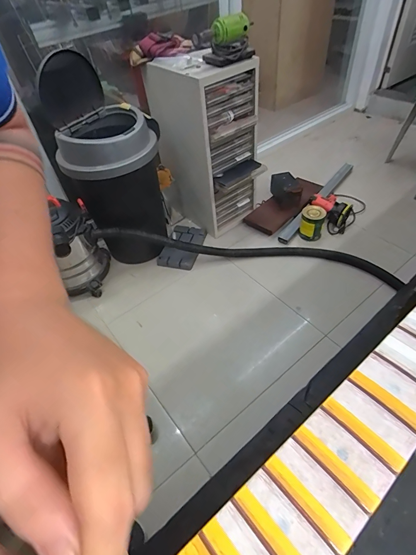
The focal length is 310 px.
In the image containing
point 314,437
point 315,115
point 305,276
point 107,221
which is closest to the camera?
point 314,437

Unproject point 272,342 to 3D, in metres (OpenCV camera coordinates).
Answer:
(0.249, 0.253, 1.220)

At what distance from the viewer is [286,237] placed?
152.8 centimetres

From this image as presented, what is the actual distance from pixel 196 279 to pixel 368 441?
4.145ft

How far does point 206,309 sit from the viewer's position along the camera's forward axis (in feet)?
4.505

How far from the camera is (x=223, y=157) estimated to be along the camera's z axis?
1.307 metres

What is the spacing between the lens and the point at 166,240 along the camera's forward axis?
1345 millimetres

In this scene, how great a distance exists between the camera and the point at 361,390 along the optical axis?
19.6 centimetres

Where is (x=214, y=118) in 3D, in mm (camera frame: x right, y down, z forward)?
(23, -607, 1194)

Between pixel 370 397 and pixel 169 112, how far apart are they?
1.340 metres

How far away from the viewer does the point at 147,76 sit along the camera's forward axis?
4.131ft

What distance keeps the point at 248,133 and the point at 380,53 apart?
1154mm

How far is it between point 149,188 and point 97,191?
0.213 m

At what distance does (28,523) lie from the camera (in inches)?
5.33

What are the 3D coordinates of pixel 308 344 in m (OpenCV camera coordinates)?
(0.373, 0.247, 1.159)

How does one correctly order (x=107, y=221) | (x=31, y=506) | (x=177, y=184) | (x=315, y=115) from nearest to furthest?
(x=31, y=506)
(x=107, y=221)
(x=177, y=184)
(x=315, y=115)

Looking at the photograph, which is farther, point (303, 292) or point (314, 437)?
point (303, 292)

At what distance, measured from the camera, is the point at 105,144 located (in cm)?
106.0

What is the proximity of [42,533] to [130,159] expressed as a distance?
109.0 cm

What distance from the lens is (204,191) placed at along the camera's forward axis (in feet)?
4.635

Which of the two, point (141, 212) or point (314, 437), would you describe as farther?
point (141, 212)

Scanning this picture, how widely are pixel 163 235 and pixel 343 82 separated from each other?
1.944 meters
